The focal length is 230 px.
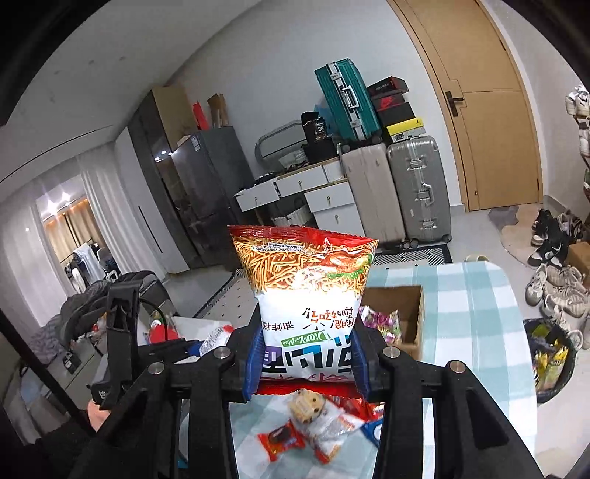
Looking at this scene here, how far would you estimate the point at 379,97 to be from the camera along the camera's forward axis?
4.281 ft

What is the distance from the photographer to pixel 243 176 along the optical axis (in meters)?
2.17

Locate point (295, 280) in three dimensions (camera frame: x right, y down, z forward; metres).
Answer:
(-0.005, 0.011, 0.102)

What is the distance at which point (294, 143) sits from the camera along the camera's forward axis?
1892 mm

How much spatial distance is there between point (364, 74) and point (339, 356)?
2.13m

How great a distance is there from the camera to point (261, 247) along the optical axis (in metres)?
0.11

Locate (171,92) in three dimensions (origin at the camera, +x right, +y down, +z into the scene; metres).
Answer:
(-1.605, -1.947, 1.827)

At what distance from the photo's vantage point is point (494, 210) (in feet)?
5.09

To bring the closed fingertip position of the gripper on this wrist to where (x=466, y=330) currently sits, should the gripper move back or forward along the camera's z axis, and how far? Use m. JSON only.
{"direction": "forward", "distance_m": 0.243}

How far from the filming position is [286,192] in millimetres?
1770

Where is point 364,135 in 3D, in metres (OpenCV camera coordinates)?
(0.415, -0.842, 1.407)

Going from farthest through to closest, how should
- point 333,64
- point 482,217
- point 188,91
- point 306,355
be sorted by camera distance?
point 188,91, point 482,217, point 333,64, point 306,355

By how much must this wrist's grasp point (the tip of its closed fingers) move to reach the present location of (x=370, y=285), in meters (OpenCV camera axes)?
(0.190, 0.053, 0.512)

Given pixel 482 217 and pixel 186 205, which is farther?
pixel 186 205

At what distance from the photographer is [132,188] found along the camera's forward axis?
8.157ft

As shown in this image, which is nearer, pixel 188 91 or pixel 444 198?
pixel 444 198

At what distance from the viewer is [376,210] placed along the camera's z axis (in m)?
1.59

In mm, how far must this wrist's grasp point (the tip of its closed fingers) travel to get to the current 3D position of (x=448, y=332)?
424

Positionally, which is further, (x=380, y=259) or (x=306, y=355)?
(x=380, y=259)

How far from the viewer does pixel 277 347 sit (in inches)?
3.70

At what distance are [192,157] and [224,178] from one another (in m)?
0.41

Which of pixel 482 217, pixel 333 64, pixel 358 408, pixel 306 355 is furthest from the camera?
pixel 482 217

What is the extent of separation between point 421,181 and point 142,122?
310.8 centimetres

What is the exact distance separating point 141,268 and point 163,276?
0.44 meters

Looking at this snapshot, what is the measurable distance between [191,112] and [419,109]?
8.062 feet

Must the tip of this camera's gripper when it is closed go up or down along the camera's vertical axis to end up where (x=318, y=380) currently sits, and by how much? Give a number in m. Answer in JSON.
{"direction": "down", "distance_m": 0.025}

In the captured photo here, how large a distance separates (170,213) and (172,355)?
291.6 centimetres
